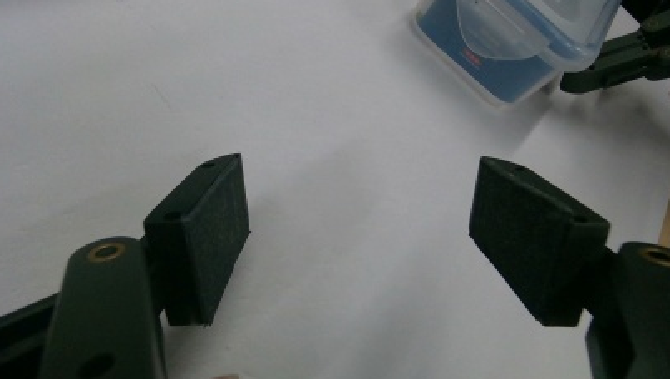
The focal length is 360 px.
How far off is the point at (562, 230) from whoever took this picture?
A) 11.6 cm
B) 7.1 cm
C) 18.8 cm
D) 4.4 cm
B)
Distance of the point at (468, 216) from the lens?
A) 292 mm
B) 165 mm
B)
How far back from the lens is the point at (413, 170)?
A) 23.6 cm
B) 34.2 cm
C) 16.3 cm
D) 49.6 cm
C)
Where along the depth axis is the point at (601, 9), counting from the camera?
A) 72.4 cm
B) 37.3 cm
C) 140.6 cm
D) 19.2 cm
D)
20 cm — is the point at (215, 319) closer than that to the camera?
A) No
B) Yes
B)
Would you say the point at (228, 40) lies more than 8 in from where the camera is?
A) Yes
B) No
B)
